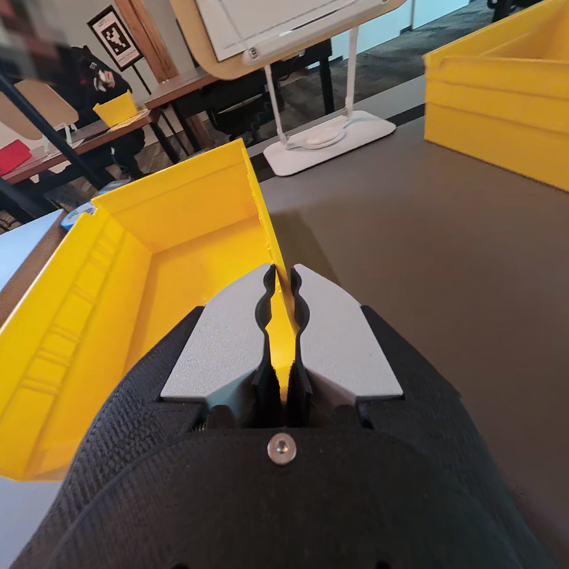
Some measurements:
the dark brown table at column 431, row 277 further than 300 millimetres from cam
(Y/N)
=> N
Tell me which of the empty bin at column 92, row 308 and the point at column 493, row 397 sits nearer to the lens.
=> point at column 493, row 397
What distance separates the empty bin at column 92, row 308 from the dark brown table at column 431, row 277 (mm)? Digits only.
=> 336
Measure how far the point at column 434, row 364 and the point at column 111, row 138 are from each other. (in mm) Digits only.
=> 1799
